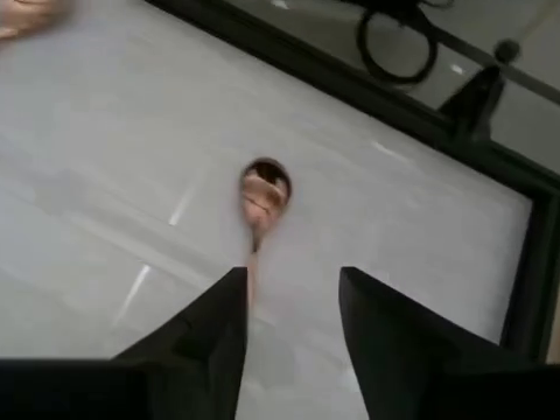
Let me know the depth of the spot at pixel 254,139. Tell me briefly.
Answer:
About 26.9 centimetres from the camera.
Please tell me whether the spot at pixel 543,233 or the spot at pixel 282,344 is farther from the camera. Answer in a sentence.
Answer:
I'd go with the spot at pixel 543,233.
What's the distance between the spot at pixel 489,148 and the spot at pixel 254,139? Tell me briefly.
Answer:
~17.7 centimetres
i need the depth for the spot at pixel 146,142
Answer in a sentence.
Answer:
It's about 25.1 centimetres away.
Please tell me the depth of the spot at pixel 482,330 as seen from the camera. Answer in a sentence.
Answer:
Its depth is about 26.4 centimetres.
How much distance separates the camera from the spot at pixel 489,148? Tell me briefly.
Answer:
Roughly 29.1 centimetres.
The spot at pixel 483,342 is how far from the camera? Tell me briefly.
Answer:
Maybe 6.5 centimetres.
